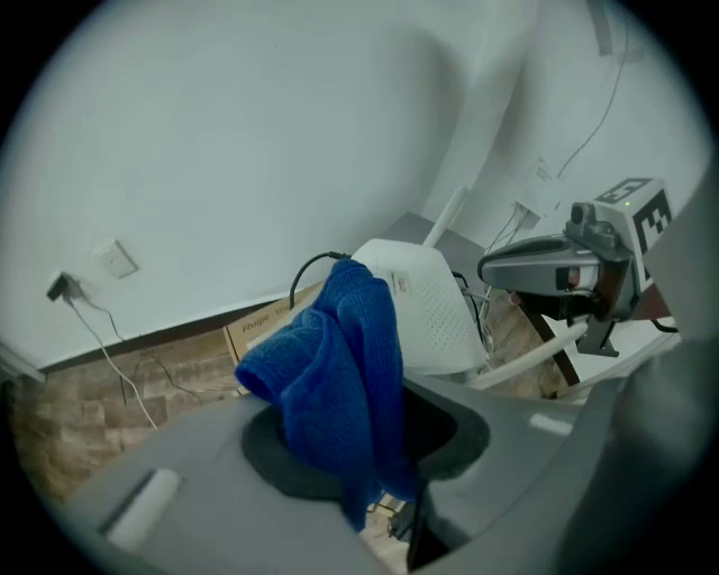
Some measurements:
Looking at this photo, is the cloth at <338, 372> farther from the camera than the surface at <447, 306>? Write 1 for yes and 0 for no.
0
